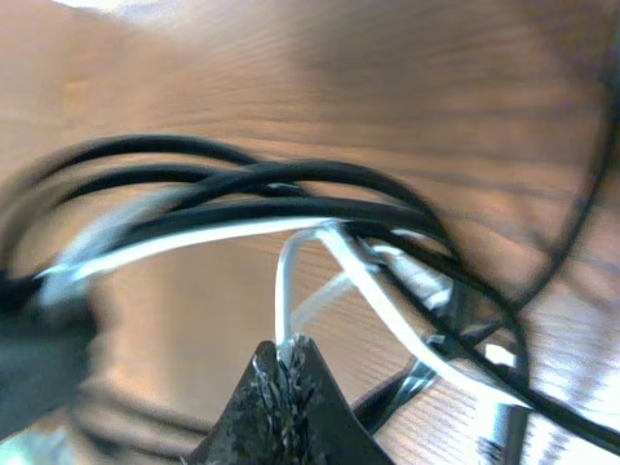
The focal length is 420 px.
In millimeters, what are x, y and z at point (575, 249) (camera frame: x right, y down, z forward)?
(87, 6, 145)

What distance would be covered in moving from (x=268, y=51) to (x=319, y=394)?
0.270m

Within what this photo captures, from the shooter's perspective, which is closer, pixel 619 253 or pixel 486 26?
pixel 619 253

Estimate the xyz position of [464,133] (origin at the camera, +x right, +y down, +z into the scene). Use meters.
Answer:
(0.063, -0.041, 0.177)

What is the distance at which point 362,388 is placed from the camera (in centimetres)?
21.1

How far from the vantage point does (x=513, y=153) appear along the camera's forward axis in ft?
0.531

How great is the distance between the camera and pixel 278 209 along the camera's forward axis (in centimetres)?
10.1

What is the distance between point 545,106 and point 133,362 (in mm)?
472

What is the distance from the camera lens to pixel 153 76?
46.6 cm

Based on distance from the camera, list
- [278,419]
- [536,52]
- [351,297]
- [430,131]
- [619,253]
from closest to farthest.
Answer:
[278,419], [619,253], [536,52], [430,131], [351,297]

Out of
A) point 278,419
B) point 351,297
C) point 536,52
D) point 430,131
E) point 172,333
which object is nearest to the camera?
point 278,419

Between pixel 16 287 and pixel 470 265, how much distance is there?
15.5cm

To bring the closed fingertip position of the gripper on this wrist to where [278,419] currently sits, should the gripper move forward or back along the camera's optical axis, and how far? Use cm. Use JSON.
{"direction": "back", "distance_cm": 3.4}

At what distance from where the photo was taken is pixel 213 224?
9.4 cm

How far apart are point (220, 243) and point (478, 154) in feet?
0.698

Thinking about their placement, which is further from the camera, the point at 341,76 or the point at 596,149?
the point at 341,76

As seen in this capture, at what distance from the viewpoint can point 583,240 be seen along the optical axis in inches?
5.66

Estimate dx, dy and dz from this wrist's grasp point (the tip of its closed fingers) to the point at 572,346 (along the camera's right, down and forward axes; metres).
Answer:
(0.094, 0.003, 0.050)

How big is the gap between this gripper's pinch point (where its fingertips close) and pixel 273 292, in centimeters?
17.8

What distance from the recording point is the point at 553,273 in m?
0.150

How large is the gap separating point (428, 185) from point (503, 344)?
7.1cm

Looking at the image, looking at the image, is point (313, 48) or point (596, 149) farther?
point (313, 48)

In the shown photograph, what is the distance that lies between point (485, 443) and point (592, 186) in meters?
0.101

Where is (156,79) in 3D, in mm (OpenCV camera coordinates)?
(-173, -173, 458)

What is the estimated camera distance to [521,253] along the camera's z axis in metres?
0.158

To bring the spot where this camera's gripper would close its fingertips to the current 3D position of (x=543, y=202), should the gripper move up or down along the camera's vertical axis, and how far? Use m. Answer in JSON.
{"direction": "up", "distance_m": 0.045}

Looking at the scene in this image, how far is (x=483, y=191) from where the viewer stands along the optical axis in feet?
0.557
